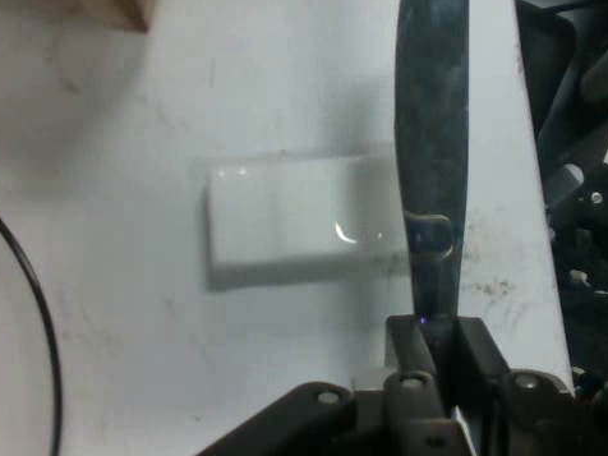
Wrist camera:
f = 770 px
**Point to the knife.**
(432, 120)

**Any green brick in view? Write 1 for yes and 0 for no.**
0

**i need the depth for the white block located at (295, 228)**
23.1 cm

